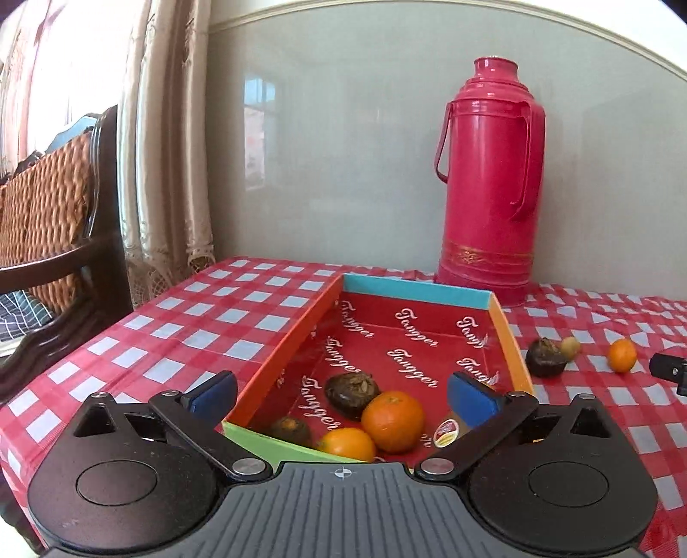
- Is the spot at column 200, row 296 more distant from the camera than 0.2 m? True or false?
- True
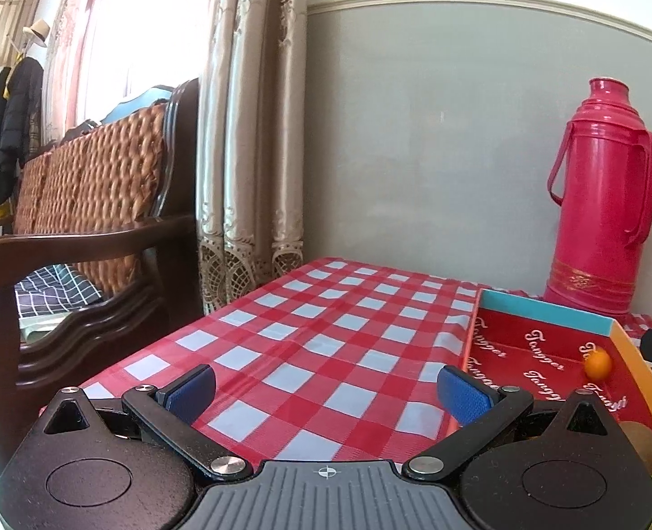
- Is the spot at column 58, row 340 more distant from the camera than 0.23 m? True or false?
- True
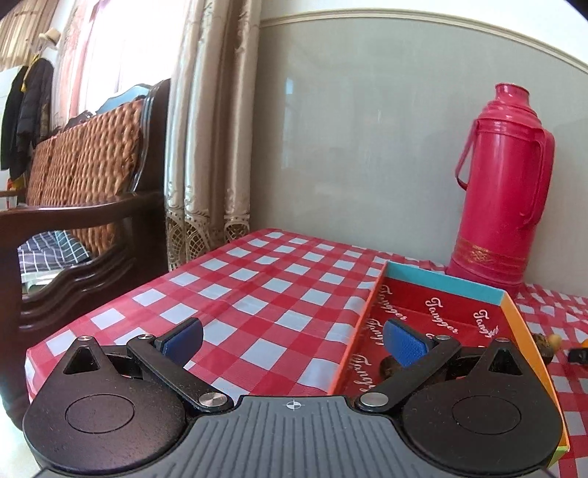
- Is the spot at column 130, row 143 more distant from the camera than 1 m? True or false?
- False
